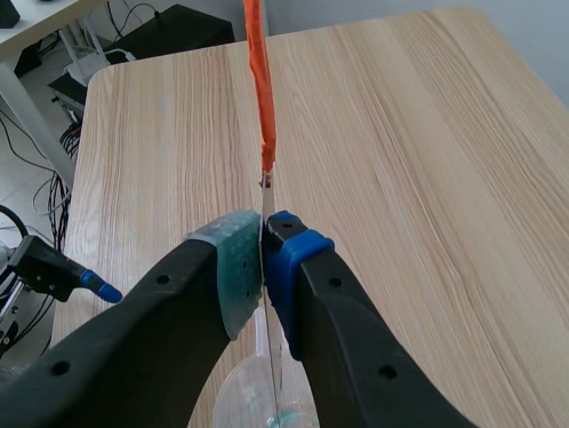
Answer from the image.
* **closer: pixel [529, 45] or pixel [531, 409]:** pixel [531, 409]
* **pixel [475, 160] z-depth:** 0.494 m
* **3D distance between pixel [225, 97] and pixel [430, 306]:** 0.376 m
* **nearer the camera, pixel [464, 47] or pixel [430, 306]:** pixel [430, 306]
* **lens-to-pixel [225, 97] distance:** 0.601 m
* **estimated depth of pixel [545, 326]:** 0.374 m
* **pixel [464, 47] → pixel [475, 160] length:** 0.222 m
